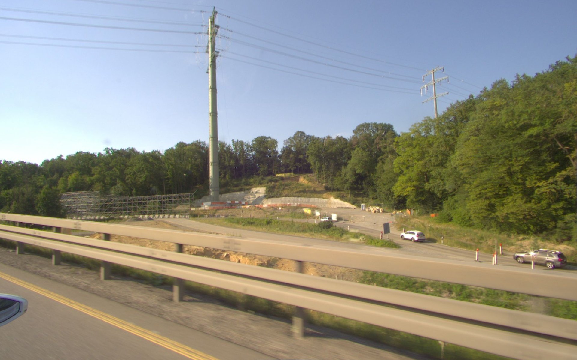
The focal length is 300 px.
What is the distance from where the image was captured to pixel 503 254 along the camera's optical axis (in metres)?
37.7

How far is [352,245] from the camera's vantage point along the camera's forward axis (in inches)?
1810

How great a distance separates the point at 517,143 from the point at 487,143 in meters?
6.29

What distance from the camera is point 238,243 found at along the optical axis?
4552cm

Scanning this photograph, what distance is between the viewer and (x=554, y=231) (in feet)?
126

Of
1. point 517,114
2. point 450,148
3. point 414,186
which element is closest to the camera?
point 517,114

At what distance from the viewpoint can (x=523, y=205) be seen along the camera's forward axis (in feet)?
124

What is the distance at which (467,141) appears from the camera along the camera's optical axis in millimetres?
52619

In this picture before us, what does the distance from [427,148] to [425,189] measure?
408 inches

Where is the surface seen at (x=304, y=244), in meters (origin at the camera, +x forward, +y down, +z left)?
(46.62, 9.03, -2.45)

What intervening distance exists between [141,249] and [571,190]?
54252mm

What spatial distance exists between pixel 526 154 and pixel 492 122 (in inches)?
393

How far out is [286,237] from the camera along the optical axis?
54609mm

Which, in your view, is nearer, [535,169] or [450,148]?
[535,169]

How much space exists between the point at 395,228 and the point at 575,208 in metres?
29.9

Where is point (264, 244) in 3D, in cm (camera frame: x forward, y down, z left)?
(4743, 921, 392)

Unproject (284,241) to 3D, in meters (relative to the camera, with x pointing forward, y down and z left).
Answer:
(49.61, 9.14, 0.78)

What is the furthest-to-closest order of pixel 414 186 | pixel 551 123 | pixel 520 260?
1. pixel 414 186
2. pixel 551 123
3. pixel 520 260

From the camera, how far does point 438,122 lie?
66.6 metres

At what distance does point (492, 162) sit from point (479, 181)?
4752 millimetres

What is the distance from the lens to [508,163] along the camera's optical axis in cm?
3995

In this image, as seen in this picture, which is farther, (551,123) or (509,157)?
(509,157)

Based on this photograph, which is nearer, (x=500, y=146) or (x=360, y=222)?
(x=500, y=146)
